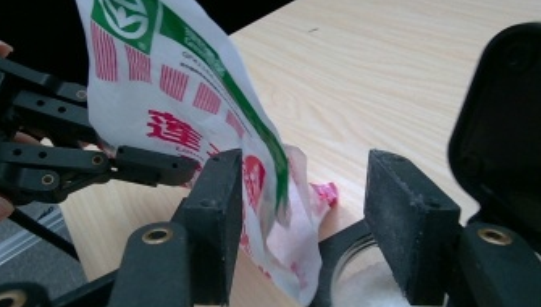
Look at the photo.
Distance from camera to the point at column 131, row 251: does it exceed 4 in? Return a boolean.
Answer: False
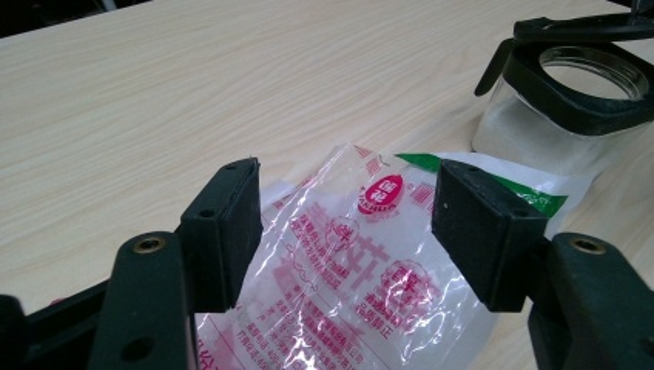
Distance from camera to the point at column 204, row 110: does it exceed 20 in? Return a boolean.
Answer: False
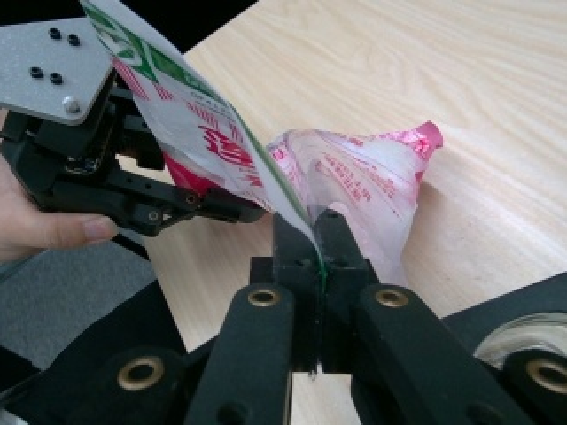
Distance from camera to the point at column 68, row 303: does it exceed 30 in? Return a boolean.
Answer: True
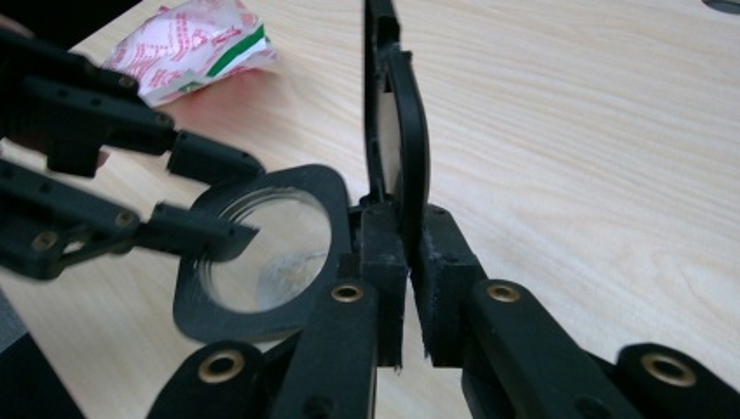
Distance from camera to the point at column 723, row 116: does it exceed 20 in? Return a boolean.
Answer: False
